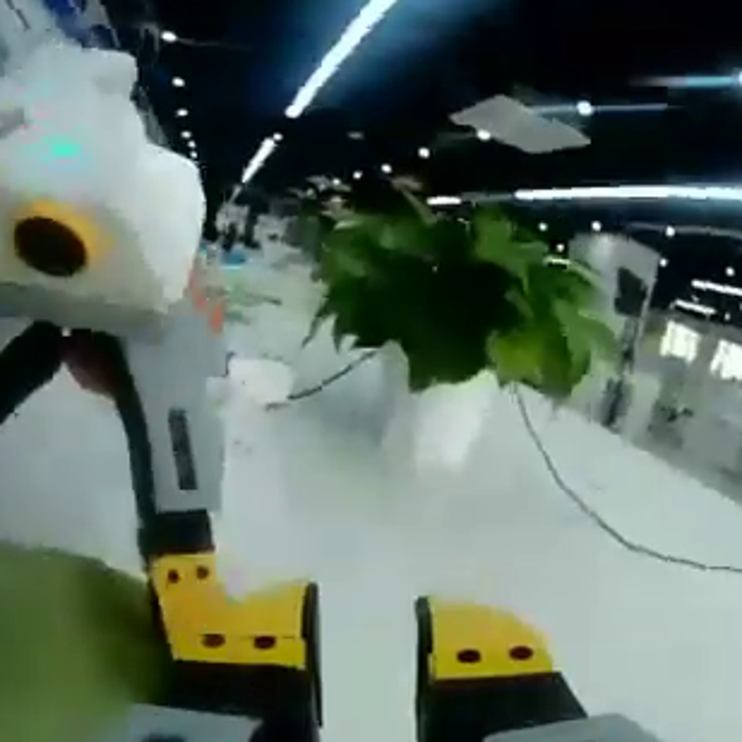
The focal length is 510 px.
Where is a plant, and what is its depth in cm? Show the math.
Location: (469, 294)
Edge pixels: (451, 381), (489, 210)
Span in the image = sqrt((489 - 451)^2 + (381 - 210)^2) = 175 px
True span ≈ 18.6 cm
Depth = focal length * true span / span in the image = 510 * 18.6 / 175 = 54.2 cm
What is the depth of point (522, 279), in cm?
48.4
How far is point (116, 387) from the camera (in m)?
0.146
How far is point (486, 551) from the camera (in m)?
0.430
